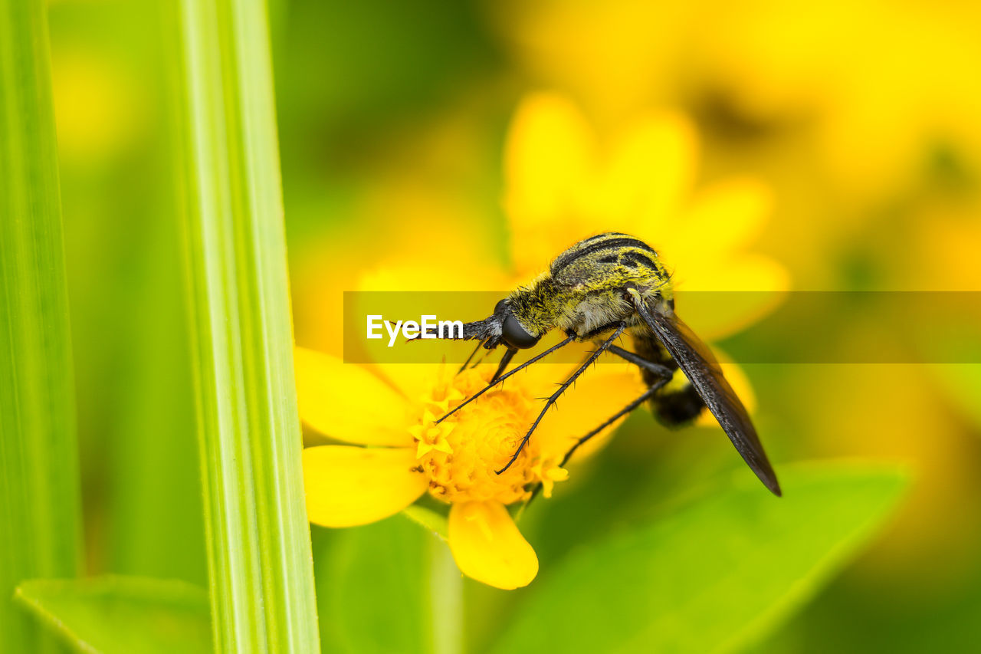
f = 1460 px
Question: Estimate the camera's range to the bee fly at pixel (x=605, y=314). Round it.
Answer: 5 cm

